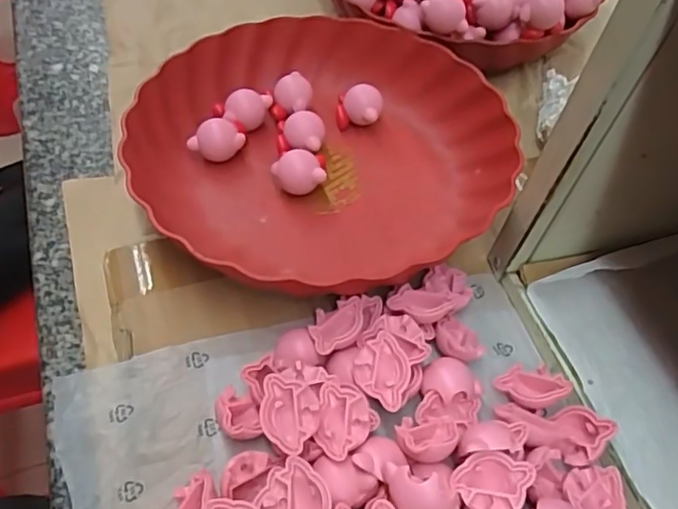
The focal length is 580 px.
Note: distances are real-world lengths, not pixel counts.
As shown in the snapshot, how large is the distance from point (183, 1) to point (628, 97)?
43.7cm

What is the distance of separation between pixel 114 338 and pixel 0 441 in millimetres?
727

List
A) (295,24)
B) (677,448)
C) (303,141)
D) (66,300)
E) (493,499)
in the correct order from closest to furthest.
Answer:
(493,499) < (677,448) < (66,300) < (303,141) < (295,24)

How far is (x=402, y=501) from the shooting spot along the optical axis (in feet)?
0.802

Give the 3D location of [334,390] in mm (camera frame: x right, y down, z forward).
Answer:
(-2, 67, 288)

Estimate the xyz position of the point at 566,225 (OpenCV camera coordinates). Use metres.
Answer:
(0.126, -0.016, 0.326)

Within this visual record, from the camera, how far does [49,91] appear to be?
445 mm

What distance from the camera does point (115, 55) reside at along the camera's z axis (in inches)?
18.28

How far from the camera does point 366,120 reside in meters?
0.429

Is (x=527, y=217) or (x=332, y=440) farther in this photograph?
(x=527, y=217)

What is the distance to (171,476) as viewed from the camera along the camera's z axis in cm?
28.0

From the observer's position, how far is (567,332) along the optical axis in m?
0.329

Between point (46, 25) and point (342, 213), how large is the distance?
0.323 meters

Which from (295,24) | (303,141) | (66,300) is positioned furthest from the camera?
(295,24)

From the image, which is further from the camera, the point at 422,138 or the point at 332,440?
the point at 422,138

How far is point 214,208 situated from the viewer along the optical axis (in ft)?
1.266

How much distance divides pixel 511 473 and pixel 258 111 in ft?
0.965

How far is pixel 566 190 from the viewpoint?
29.7cm

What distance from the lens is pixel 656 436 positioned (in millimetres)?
297

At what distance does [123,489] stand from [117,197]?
19.0cm

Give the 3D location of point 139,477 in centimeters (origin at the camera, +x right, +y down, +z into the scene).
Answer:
(-9.5, 10.7, 27.9)

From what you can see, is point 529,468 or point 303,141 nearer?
point 529,468
